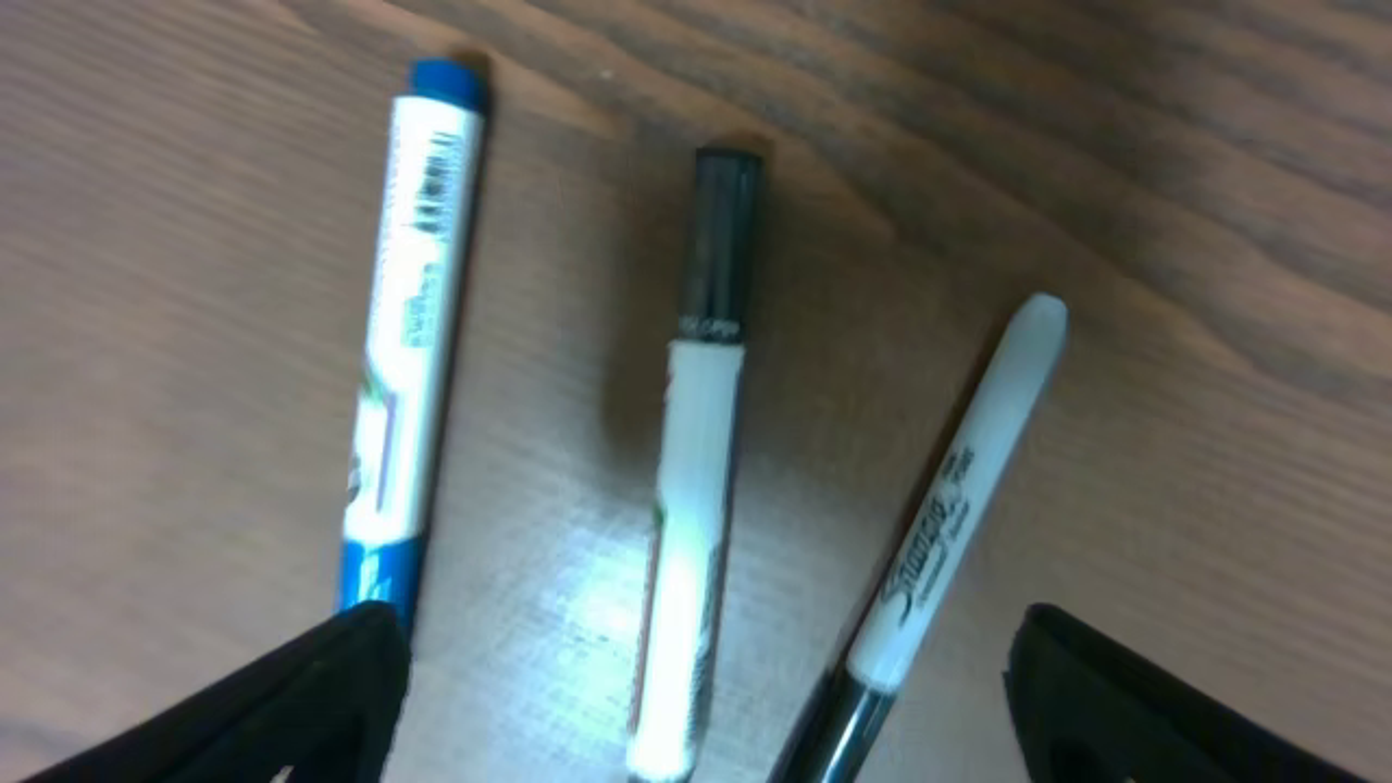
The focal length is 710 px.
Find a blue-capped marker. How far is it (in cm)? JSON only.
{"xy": [403, 351], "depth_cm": 14.7}
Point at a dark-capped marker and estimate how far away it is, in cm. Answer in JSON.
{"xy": [701, 479], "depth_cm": 14.4}
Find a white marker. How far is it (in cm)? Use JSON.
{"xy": [947, 512], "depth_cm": 14.2}
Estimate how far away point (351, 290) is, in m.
0.16
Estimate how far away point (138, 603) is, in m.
0.18
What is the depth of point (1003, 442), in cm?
14.0
